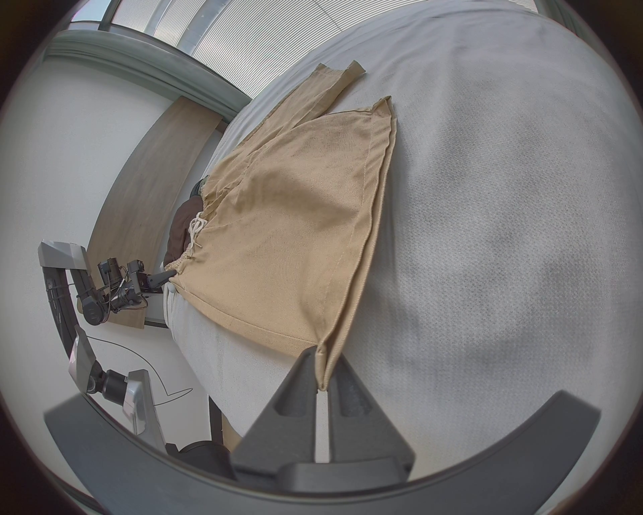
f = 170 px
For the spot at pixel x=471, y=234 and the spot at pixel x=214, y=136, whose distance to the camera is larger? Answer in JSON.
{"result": "spot at pixel x=214, y=136"}
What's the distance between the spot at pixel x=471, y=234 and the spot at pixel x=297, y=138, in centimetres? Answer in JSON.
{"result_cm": 18.6}
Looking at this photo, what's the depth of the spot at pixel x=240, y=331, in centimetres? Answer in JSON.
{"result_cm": 15.7}
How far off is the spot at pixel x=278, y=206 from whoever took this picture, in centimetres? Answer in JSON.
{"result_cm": 17.2}
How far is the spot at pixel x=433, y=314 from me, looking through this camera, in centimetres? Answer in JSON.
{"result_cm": 7.9}
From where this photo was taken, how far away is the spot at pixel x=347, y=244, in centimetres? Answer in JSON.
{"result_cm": 11.3}
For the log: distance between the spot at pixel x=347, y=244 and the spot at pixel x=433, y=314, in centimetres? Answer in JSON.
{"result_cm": 6.6}
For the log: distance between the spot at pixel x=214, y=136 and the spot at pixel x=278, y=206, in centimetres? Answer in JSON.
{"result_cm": 138.8}
